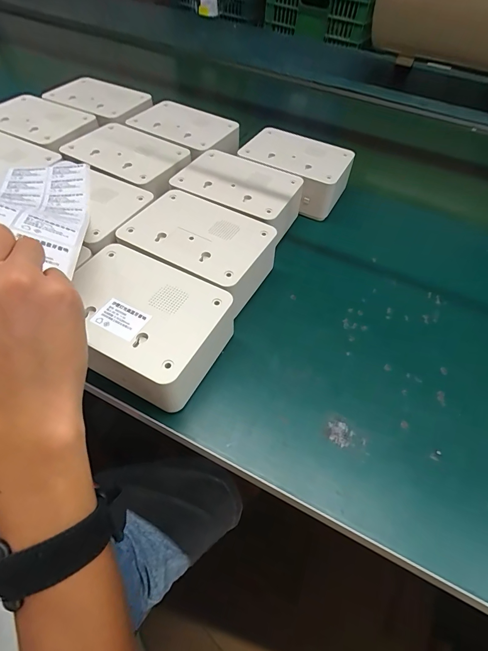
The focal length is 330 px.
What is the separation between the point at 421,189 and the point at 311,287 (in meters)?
0.483

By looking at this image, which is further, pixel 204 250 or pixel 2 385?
pixel 204 250

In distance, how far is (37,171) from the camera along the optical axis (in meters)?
0.379

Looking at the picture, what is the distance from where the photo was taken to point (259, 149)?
0.439 m

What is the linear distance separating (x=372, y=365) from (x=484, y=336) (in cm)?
13.6

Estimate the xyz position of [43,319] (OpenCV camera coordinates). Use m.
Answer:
(-0.108, -0.003, 0.179)

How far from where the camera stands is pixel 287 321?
349 mm

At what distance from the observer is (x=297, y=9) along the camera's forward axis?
49.17 inches

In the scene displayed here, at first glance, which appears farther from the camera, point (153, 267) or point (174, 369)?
point (153, 267)

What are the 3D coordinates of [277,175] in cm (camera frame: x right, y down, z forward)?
(4.2, -18.7, 41.7)

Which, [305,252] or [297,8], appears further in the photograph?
[297,8]

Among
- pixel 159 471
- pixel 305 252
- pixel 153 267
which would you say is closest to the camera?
pixel 153 267

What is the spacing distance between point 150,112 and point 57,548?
1.746 ft

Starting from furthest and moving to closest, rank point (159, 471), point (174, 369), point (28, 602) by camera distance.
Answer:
point (159, 471) → point (174, 369) → point (28, 602)

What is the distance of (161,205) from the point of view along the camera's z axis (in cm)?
36.4

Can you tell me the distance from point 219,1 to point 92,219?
1.503m

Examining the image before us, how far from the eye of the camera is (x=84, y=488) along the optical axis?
0.186 m

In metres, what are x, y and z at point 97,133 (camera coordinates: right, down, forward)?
(-0.193, -0.252, 0.439)

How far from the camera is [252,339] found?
0.330 meters

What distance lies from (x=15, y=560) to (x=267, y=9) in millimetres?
1768

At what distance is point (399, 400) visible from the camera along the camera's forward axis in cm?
30.1

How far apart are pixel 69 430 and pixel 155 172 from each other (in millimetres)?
319

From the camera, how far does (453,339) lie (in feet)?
1.127
